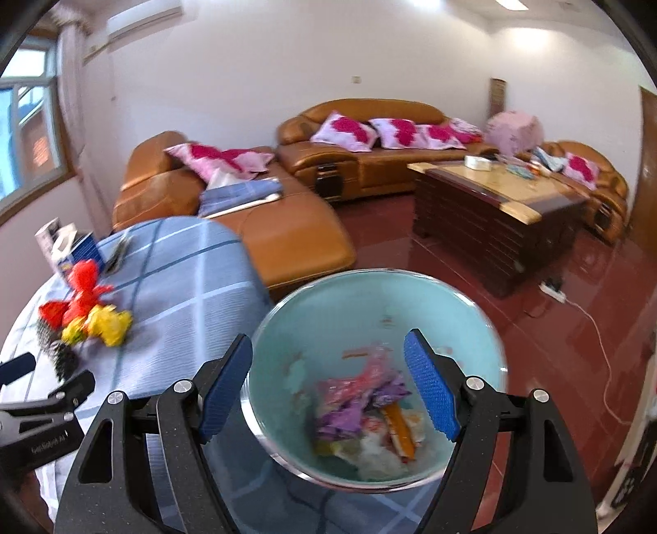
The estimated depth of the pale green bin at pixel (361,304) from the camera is 29.0 centimeters.
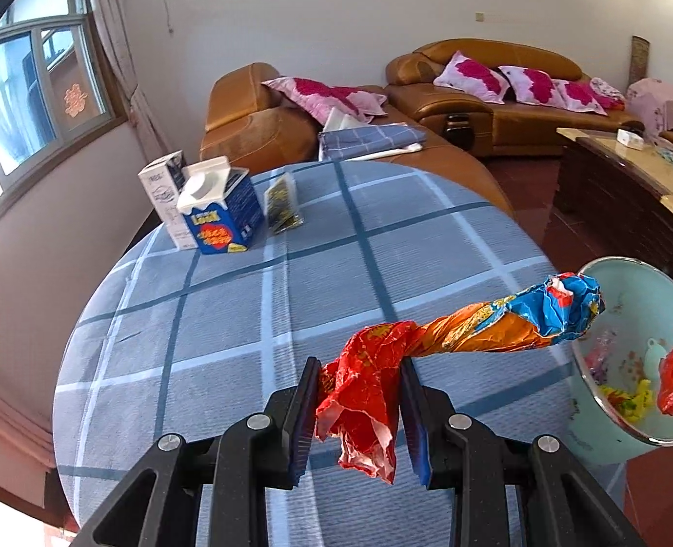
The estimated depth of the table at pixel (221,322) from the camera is 26.8 centimeters.
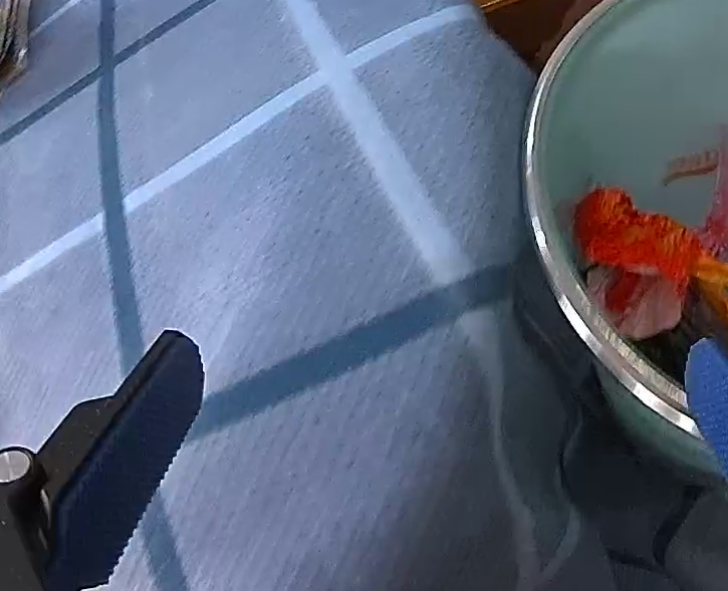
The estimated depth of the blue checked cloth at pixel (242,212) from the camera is 20.3 centimeters.
